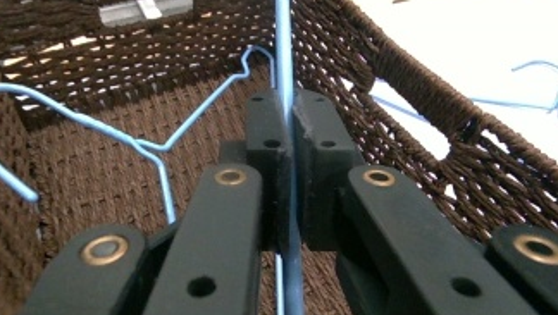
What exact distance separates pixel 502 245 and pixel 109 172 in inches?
11.10

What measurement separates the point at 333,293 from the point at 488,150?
0.13 meters

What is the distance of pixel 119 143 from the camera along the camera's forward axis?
30.8cm

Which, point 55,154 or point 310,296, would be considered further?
point 55,154

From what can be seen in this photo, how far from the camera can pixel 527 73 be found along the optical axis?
1.518ft

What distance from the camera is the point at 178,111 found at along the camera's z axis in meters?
0.34

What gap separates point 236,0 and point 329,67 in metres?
0.11

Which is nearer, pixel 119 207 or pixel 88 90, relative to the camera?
pixel 119 207

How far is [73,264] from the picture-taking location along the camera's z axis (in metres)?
0.06

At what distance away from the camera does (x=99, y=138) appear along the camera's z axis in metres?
0.31

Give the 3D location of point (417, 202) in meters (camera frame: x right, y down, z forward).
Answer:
(0.026, 0.009, 0.073)

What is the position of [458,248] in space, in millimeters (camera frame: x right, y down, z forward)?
(29, 15, 62)

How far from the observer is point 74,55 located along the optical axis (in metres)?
0.30

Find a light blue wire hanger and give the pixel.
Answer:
(285,52)

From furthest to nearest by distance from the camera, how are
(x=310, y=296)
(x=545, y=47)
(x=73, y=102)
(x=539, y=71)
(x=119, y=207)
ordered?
(x=545, y=47) > (x=539, y=71) > (x=73, y=102) > (x=119, y=207) > (x=310, y=296)

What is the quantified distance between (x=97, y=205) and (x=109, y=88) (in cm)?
12.0

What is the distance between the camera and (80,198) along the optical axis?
0.27 meters

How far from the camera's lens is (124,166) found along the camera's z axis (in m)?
0.29
